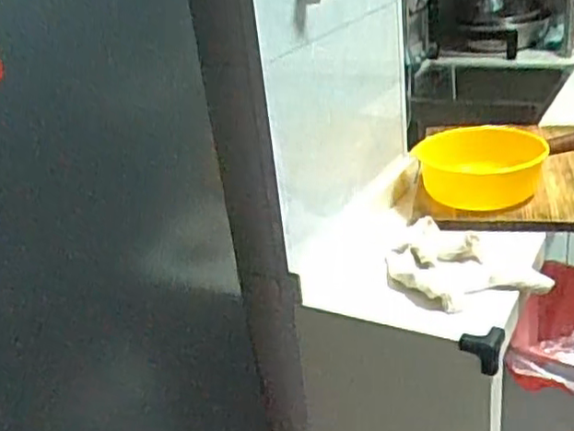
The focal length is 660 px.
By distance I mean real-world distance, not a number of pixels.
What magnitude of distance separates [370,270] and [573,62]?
1433mm

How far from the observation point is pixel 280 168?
3.285 feet

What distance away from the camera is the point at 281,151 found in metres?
0.97

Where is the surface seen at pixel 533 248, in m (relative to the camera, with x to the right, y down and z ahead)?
(0.361, 0.048, 0.967)

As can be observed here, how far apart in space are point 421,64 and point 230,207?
53.46 inches

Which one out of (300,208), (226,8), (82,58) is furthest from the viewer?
(300,208)

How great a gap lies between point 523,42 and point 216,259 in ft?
5.22

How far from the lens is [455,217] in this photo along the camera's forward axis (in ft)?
3.45

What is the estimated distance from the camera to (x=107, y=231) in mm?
963

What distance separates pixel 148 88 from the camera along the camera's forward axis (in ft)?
2.73

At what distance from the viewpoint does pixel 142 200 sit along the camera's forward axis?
934 millimetres

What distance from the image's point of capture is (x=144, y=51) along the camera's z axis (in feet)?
2.60

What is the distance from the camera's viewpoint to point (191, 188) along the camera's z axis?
88.4 cm

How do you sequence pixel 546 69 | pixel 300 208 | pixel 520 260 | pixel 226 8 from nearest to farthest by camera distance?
pixel 226 8
pixel 520 260
pixel 300 208
pixel 546 69

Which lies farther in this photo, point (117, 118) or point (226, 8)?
point (117, 118)

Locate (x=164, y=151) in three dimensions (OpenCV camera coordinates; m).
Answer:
(-0.162, -0.085, 0.872)

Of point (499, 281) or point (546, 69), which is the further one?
point (546, 69)

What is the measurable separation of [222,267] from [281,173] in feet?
0.59

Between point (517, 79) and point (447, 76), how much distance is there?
31.6cm

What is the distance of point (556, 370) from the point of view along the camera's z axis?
0.91 meters

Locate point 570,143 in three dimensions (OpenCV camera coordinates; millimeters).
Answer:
(550, -140, 1285)

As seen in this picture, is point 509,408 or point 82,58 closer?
point 82,58

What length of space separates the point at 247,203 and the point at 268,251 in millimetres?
84
